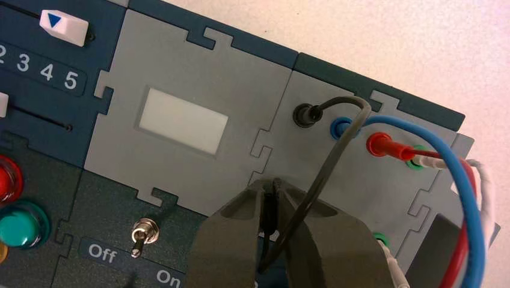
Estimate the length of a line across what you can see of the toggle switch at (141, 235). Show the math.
Physical size ≈ 1.3 cm
Opposite edges: (133, 227), (148, 243)
Apparent size = √((148 - 133)² + (243 - 227)²) = 22 px
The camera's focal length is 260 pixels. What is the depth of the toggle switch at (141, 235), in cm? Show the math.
Depth = focal length · physical size / apparent size = 260 · 1.3 / 22 = 15.4 cm
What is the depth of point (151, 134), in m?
0.148
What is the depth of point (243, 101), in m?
0.144
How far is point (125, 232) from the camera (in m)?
0.156
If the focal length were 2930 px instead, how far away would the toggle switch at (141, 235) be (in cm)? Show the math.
Depth = focal length · physical size / apparent size = 2930 · 1.3 / 22 = 173.1 cm
